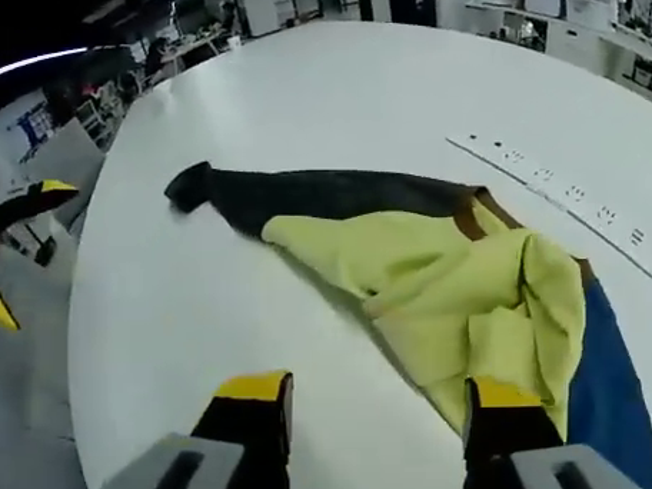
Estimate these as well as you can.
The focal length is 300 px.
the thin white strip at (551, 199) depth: 23.7 cm
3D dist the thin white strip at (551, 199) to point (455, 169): 10.9 cm
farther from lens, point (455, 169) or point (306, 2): Point (306, 2)
